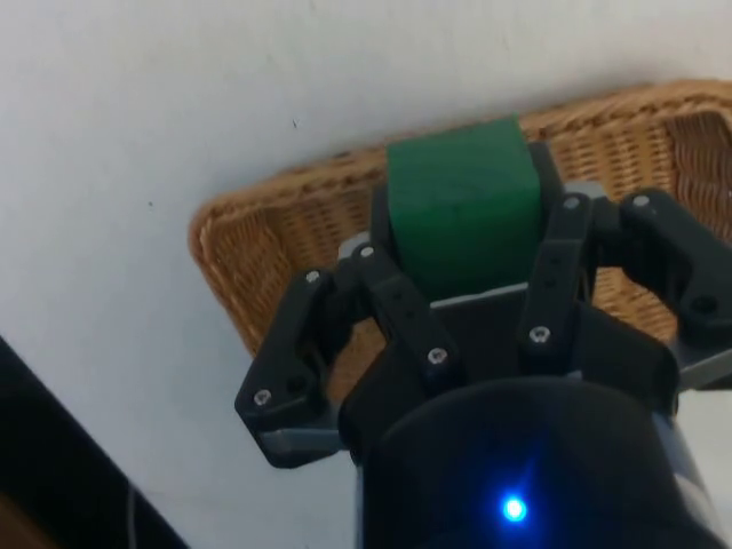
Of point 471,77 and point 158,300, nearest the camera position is point 471,77.
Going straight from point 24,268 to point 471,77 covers 33.4 cm.
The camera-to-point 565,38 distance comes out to 36.7 cm.
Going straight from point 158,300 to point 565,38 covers 32.0 cm.
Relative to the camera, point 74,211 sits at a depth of 46.0 cm.
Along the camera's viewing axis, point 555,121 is 32.6 cm out.
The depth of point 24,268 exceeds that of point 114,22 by 11.3 cm.
